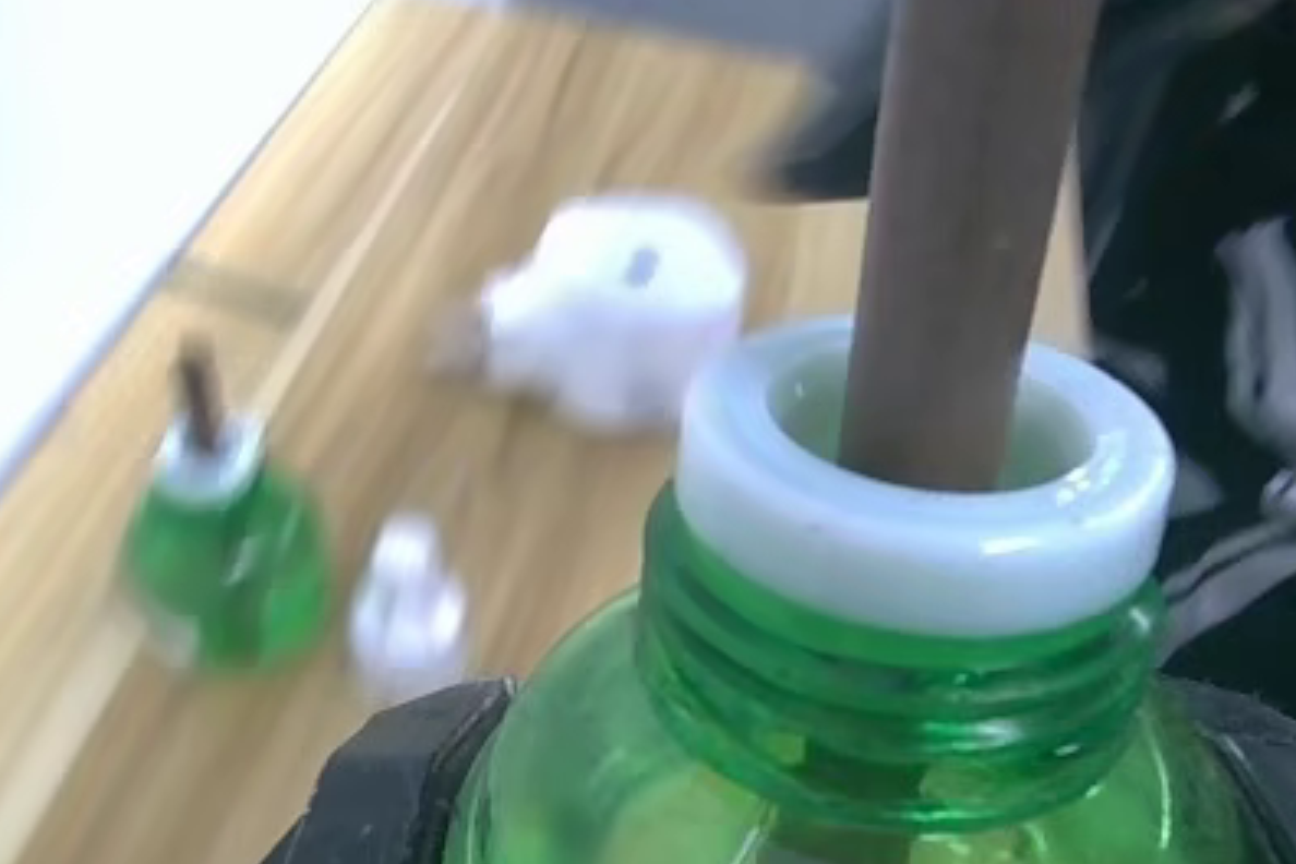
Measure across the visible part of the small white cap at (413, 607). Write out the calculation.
Physical size ≈ 2.5 cm
Endpoints: (352, 611), (466, 604)
Size in the image = √((466 − 352)² + (611 − 604)²) = 114 px
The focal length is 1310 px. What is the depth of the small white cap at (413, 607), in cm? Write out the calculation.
Distance from the camera = focal length × physical size / size in the image = 1310 × 2.5 / 114 = 28.7 cm
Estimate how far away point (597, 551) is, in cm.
34.2
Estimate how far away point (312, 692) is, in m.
0.300
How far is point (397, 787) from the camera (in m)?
0.074
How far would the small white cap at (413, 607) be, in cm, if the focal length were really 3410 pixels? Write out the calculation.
Distance from the camera = focal length × physical size / size in the image = 3410 × 2.5 / 114 = 74.8 cm
